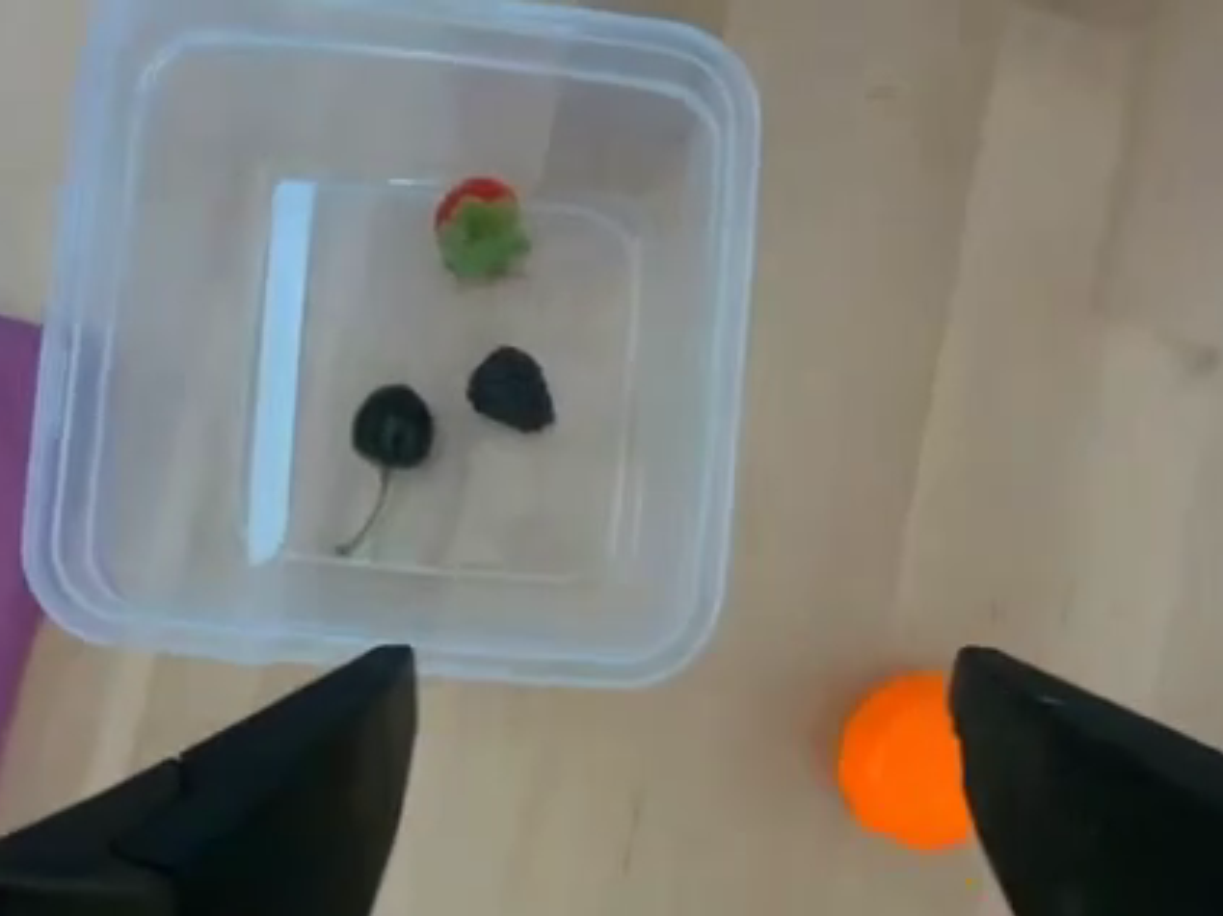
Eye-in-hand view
Before I do anything, I need to know how wide the small dark round fruit at <510, 391> is. [centimeters] Roughly is fine. Reply in plain English. The span of the small dark round fruit at <510, 391> from edge to edge is 2 centimetres.
need distance the orange ball at <900, 749> to the small dark round fruit at <510, 391>
[centimeters] Roughly is fine. Reply in plain English. Between the orange ball at <900, 749> and the small dark round fruit at <510, 391>, the distance is 16 centimetres.
